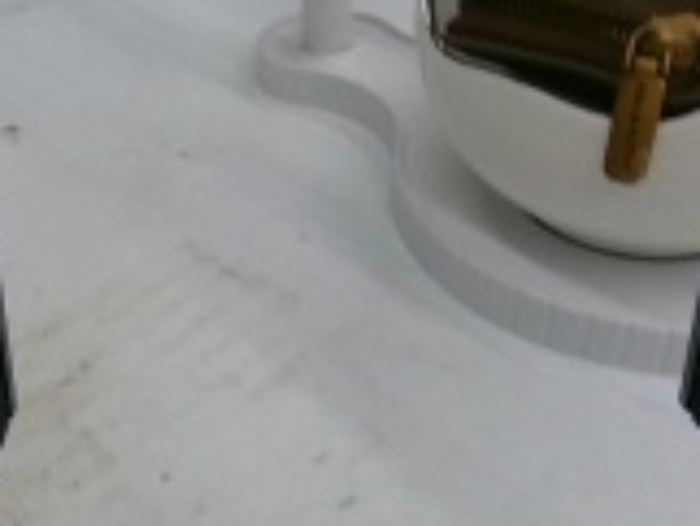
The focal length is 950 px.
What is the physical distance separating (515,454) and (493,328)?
0.05 m

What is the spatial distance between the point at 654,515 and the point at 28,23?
1.179 ft

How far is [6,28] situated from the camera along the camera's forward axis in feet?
1.44

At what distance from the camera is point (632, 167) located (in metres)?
0.22

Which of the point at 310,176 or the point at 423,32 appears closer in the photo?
the point at 423,32

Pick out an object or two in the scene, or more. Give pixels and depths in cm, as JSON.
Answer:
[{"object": "brown zipped pouch", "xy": [580, 19], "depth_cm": 21.9}]

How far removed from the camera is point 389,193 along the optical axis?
12.38 inches

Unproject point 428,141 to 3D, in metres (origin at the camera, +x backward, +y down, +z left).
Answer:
(-0.319, -0.040, -0.025)

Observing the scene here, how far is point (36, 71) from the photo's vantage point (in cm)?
40.0

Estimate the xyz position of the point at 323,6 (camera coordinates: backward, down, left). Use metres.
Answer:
(-0.369, -0.098, 0.011)

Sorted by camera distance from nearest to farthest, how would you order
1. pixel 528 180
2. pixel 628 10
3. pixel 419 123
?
1. pixel 628 10
2. pixel 528 180
3. pixel 419 123

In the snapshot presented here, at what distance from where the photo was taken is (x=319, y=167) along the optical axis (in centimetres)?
33.3

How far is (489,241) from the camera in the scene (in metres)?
0.28

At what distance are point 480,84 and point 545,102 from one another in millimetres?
19

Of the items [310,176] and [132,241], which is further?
[310,176]

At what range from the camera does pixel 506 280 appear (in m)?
0.26

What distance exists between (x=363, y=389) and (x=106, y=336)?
75 mm

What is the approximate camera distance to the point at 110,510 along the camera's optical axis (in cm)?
21.5
